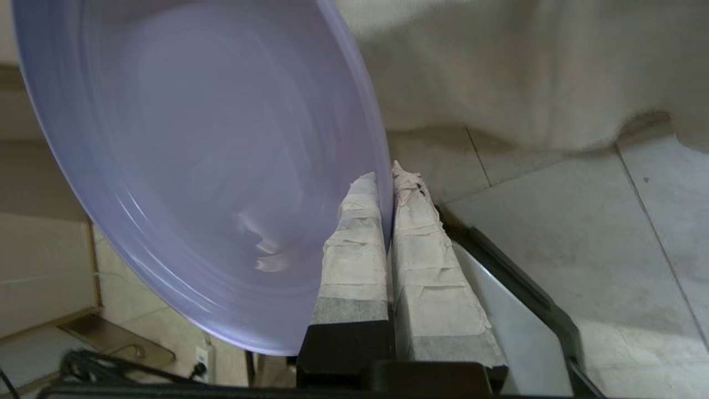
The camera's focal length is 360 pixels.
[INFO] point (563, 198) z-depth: 55.5 cm.
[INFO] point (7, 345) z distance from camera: 116.4 cm.
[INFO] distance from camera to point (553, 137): 28.1 cm.
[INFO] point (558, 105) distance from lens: 24.1 cm.
